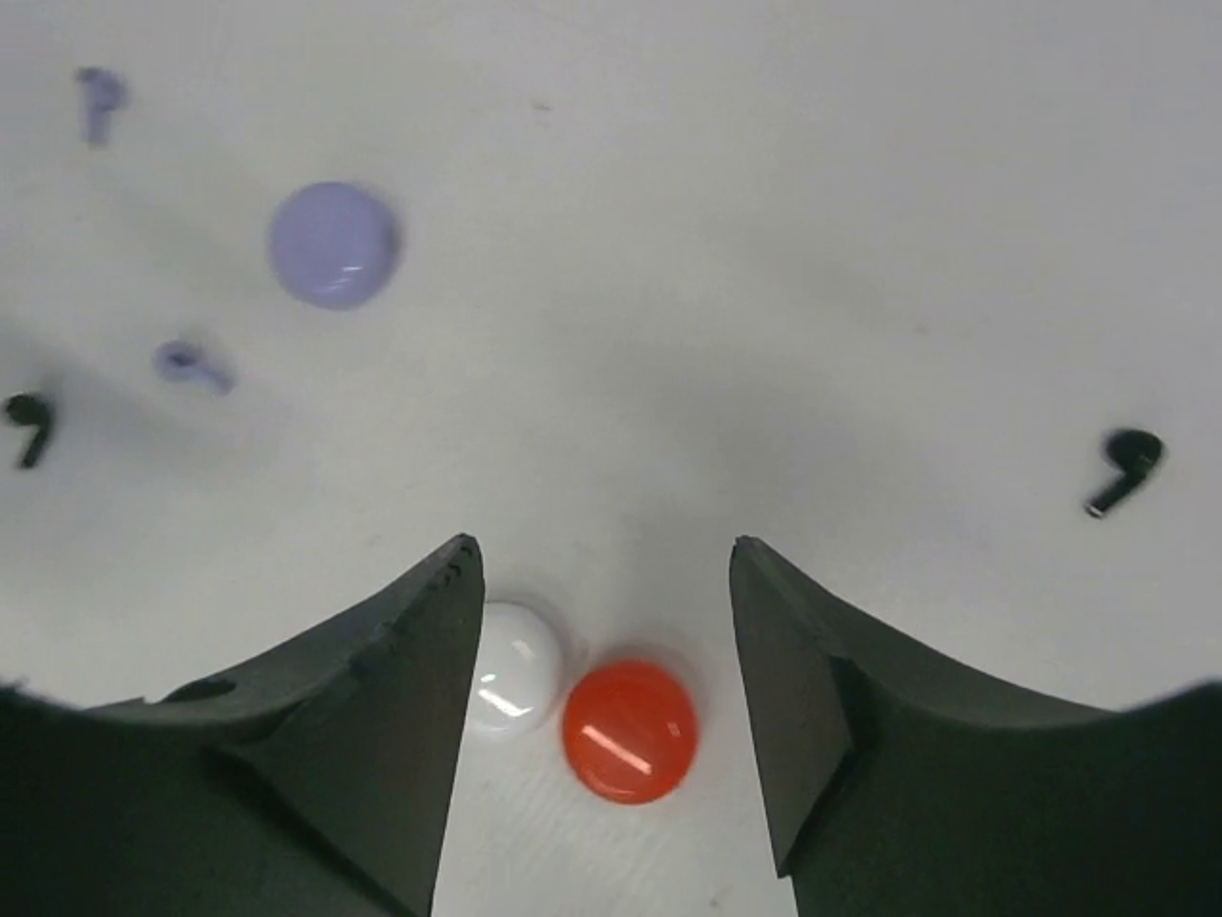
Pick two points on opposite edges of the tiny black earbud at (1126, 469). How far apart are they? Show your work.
True size ≈ 2.8 cm
Edge pixels: (1114, 507), (1140, 429)
Size in the image = √((1140 − 1114)² + (507 − 429)²) = 82 px
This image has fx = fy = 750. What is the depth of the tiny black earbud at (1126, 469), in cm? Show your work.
Depth = focal length × true size / size in the image = 750 × 2.8 / 82 = 25.6 cm
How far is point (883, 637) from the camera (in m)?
0.094
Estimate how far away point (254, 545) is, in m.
0.300
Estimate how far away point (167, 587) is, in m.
0.305
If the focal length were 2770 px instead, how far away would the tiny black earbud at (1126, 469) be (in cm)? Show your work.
Depth = focal length × true size / size in the image = 2770 × 2.8 / 82 = 94.6 cm
